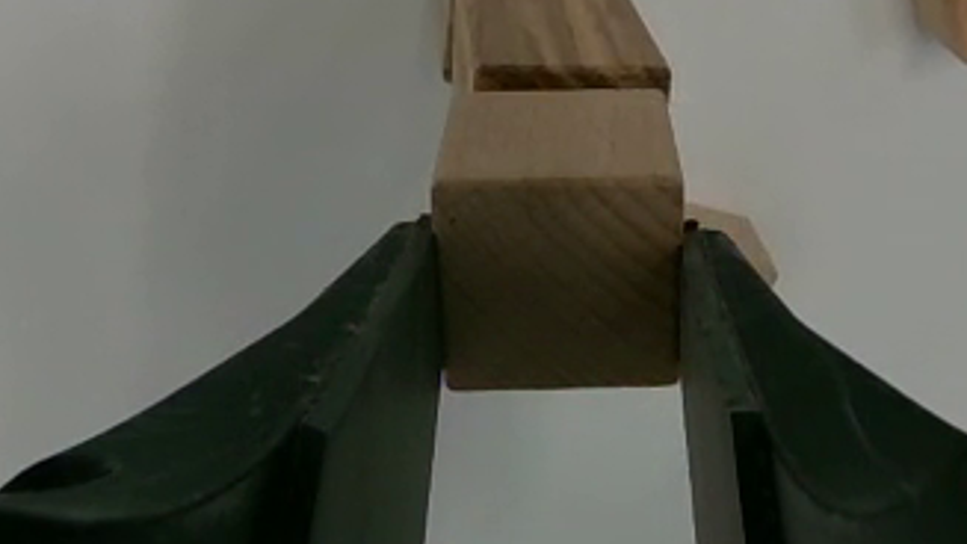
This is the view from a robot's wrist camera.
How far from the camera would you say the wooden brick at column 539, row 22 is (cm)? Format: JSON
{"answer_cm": 18.6}
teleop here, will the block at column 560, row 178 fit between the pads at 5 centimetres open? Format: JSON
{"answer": true}
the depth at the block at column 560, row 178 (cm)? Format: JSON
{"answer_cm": 14.1}
